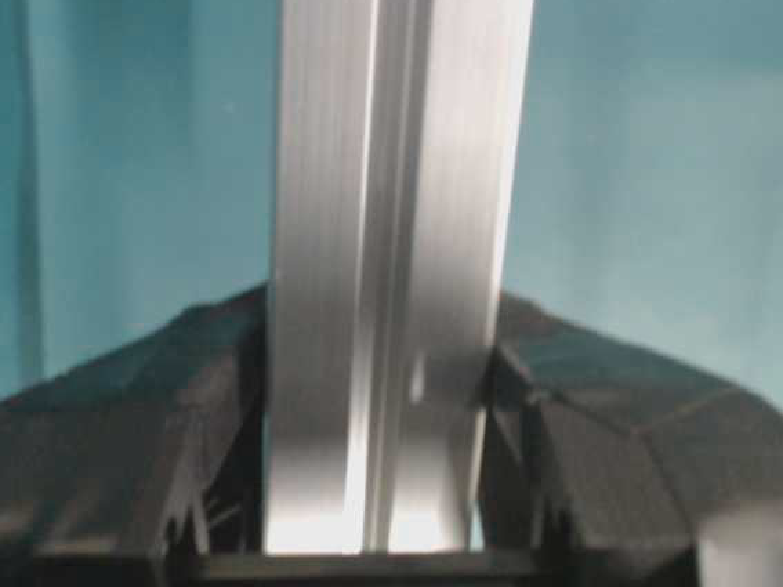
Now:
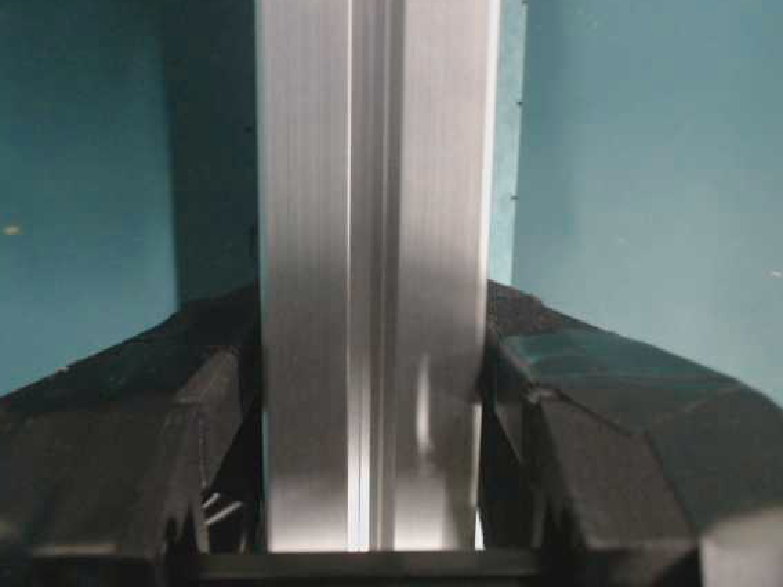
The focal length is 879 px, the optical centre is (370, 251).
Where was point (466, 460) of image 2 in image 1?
moved
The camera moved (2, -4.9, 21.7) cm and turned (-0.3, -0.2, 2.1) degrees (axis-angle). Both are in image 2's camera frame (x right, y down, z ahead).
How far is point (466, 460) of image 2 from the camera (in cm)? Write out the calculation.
Same point in image 1: it moved, so can't triangulate
Estimated depth ≈ 11.7 cm
